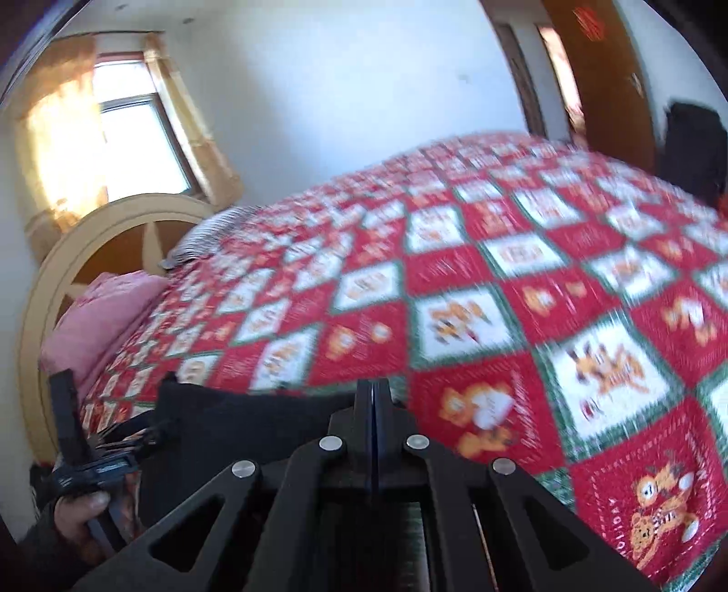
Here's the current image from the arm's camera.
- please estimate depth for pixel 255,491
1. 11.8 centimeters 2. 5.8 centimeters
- 2.
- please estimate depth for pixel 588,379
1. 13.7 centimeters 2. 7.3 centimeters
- 1.
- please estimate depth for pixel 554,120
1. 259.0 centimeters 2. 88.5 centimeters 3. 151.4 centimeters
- 1.
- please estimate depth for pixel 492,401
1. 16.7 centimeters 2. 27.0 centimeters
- 1.
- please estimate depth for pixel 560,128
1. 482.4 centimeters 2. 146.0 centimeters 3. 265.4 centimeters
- 3.
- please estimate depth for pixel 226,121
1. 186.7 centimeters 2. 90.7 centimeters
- 1.
